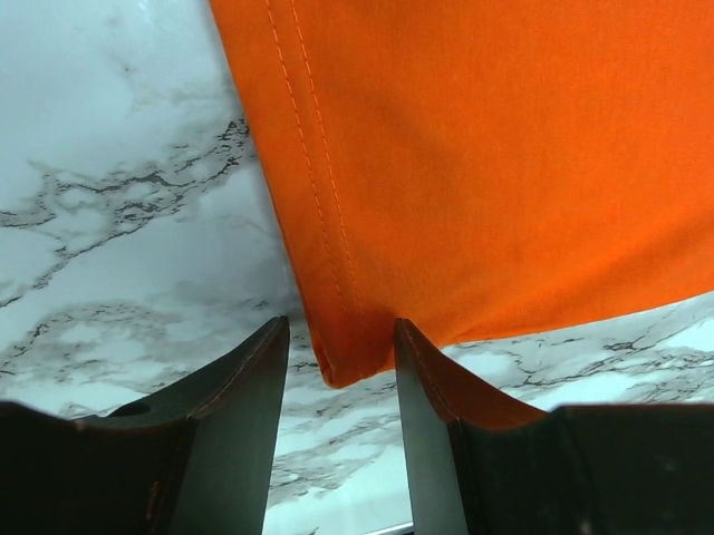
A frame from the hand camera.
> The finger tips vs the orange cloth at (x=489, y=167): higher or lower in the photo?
lower
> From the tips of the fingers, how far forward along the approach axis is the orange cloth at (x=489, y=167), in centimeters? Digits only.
2.7
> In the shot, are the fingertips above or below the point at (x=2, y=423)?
above
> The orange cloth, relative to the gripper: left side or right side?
right
